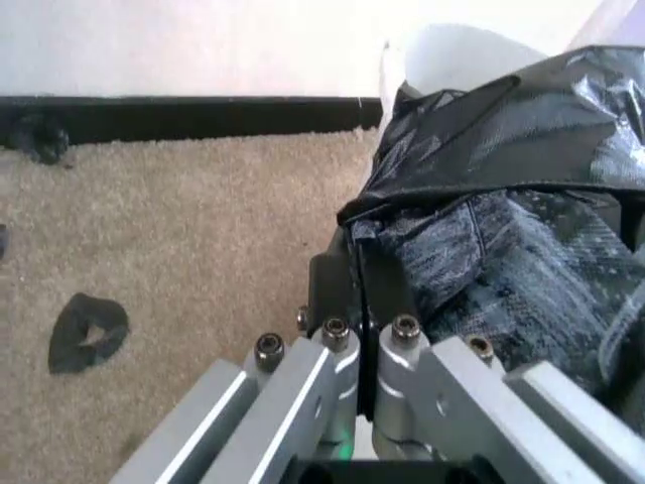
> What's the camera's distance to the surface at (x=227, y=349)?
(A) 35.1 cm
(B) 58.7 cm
(A)
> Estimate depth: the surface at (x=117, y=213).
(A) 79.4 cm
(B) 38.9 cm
(B)
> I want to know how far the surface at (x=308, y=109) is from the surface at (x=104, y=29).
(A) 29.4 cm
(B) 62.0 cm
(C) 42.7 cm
(A)
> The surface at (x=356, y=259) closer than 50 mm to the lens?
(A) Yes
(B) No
(B)
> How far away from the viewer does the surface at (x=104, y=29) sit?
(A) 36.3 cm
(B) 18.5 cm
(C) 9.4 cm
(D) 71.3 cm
(A)
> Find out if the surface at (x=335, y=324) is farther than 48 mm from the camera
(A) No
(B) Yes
(B)
